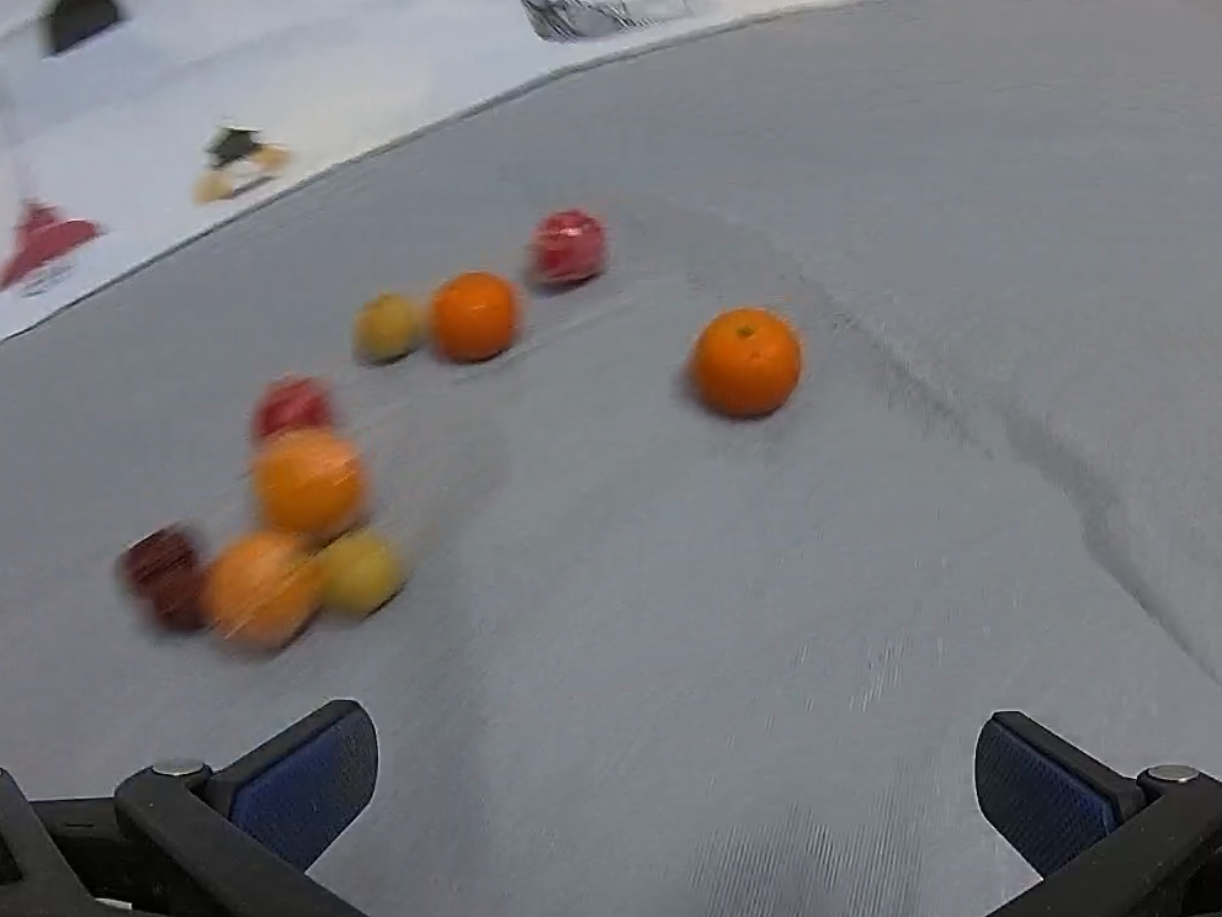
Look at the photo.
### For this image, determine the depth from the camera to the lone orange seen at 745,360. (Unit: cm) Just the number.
30.0

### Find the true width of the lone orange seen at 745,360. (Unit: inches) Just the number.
1.4

